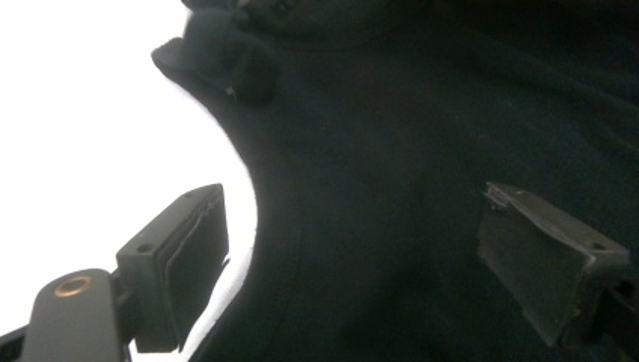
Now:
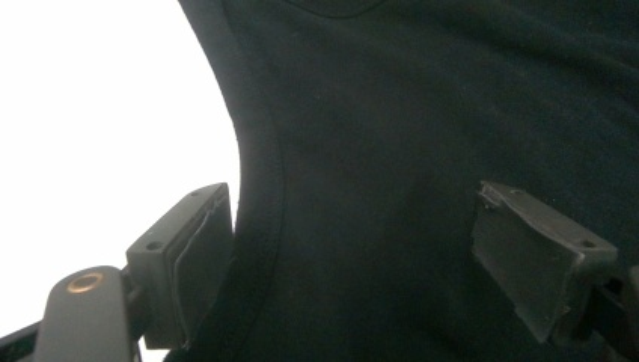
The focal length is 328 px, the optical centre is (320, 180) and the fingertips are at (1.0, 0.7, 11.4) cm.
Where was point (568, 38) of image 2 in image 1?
[552, 69]
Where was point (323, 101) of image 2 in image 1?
[327, 132]
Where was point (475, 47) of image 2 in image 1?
[467, 75]
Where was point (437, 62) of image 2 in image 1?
[431, 92]
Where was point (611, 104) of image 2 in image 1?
[593, 131]
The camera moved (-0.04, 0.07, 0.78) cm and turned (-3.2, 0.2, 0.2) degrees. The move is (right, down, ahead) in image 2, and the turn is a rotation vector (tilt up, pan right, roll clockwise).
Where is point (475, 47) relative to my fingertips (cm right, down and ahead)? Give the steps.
In image 1: (467, 75)
Lens distortion: small
With the camera's turn undone = (467, 75) rotated by (3.2, -0.2, -0.2) degrees = (468, 54)
Parallax in x = 468 − 475 = -7 px, too small to triangulate
Depth by eye ≈ 16.6 cm
Right of the camera = (x − centre x) × depth / focal length = (475 − 320) × 16.6 / 328 = 7.8 cm
Down from the camera = (y − centre y) × depth / focal length = (47 − 180) × 16.6 / 328 = -6.7 cm
Offset = (right, down, depth) − fingertips = (7.8, -6.7, 16.6) − (1.0, 0.7, 11.4) = (6.8, -7.4, 5.2) cm
Is that point where the fingertips would close? no
